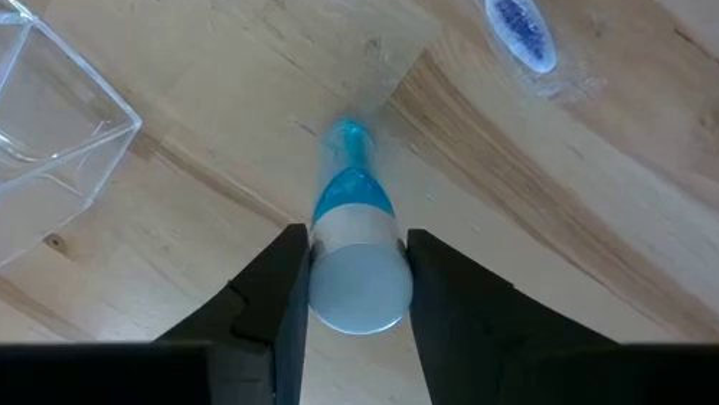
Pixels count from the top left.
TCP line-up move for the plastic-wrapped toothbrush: Right 54mm / up 50mm.
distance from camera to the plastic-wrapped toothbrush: 148mm.
